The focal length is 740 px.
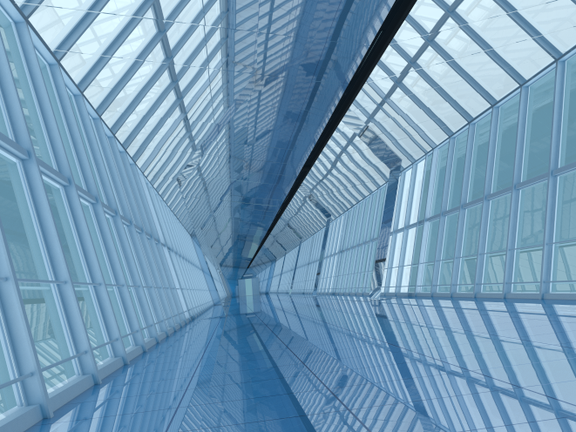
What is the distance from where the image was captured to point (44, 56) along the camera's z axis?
1142cm

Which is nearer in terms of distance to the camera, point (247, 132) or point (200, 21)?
point (200, 21)

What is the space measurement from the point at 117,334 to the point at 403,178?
16.5 m

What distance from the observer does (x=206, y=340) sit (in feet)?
42.1

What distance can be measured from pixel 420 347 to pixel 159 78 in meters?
6.76

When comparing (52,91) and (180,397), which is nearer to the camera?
(180,397)

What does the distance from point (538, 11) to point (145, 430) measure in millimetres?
8056

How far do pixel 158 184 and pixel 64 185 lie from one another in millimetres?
14716

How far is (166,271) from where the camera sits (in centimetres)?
2162

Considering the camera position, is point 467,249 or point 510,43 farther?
point 467,249

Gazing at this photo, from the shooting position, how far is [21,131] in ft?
25.5

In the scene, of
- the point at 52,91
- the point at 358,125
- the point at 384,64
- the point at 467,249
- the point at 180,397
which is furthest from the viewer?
the point at 467,249

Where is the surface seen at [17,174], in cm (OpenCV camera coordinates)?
(-819, -131, 2314)

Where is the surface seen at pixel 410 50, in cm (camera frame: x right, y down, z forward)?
(174, -229, 1017)

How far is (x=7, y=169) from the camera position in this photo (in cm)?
2380

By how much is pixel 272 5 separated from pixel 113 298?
11787 millimetres

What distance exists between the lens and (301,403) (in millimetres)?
4965

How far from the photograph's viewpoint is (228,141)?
17.1 meters

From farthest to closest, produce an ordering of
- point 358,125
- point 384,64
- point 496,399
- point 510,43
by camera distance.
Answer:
point 358,125 > point 510,43 > point 384,64 > point 496,399

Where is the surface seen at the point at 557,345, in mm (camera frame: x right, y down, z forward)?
(2235, 1030, 6520)

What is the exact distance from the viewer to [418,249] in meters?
41.3

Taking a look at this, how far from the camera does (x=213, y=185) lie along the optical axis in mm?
25091

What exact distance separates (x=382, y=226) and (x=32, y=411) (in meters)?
21.4
